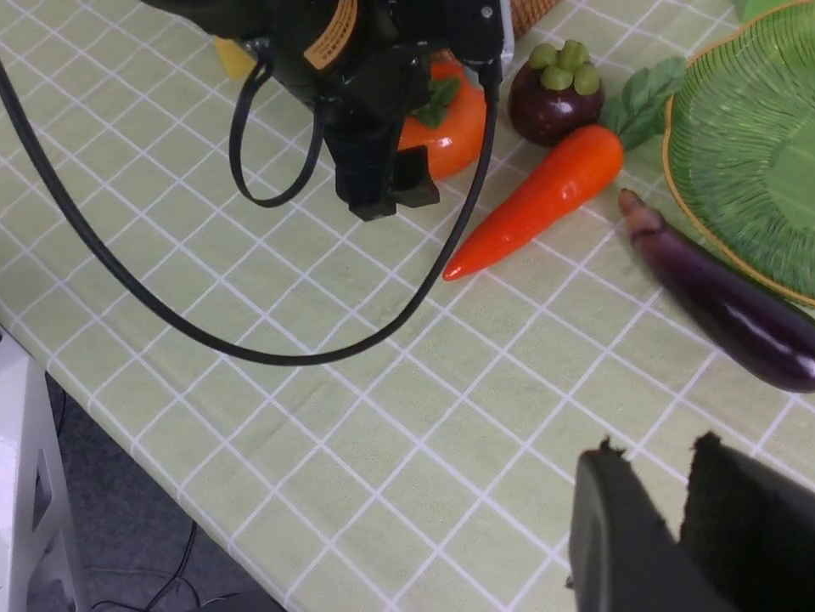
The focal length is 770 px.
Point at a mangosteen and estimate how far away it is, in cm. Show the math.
Location: (550, 105)
Edges: (531, 52), (572, 131)
Apparent span = sqrt((572 - 531)^2 + (131 - 52)^2) = 89 px
True span: about 6.0 cm
Depth = focal length * true span / apparent span = 770 * 6.0 / 89 = 51.9 cm
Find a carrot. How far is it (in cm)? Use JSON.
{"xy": [533, 200], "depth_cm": 49.8}
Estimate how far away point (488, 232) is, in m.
0.50
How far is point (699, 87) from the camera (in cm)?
52.2
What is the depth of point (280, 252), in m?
0.56
